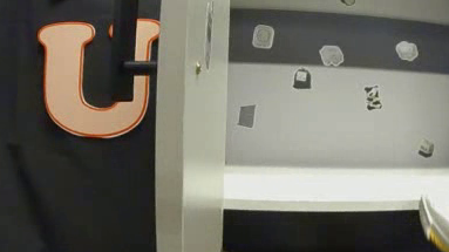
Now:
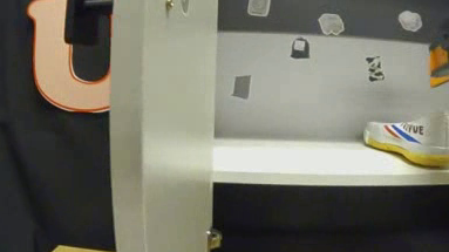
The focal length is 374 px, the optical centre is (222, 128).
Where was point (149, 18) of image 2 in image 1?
[189, 88]
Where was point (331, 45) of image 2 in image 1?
[331, 75]
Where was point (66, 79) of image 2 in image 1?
[76, 104]
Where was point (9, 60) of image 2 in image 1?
[20, 84]
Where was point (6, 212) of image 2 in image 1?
[16, 231]
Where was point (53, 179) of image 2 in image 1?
[63, 200]
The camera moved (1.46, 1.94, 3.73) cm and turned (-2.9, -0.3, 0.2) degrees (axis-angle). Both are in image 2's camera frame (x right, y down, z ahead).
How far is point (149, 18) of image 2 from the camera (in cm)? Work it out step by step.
Match in image 1: (189, 88)
Lens distortion: too large to triangulate
Estimated depth ~ 14.6 cm
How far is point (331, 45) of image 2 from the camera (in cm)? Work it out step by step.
Match in image 1: (331, 75)
Lens distortion: too large to triangulate
Estimated depth ~ 62.1 cm
